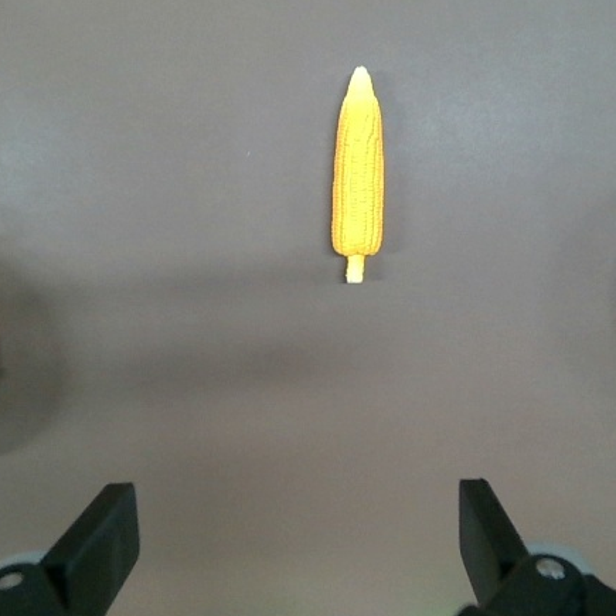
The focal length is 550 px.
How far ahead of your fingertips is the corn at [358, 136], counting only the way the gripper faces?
0.382 m
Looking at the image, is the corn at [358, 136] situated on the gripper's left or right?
Right
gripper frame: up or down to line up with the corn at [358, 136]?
Up
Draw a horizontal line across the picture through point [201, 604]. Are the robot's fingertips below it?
No
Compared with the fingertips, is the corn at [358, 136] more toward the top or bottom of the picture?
Top
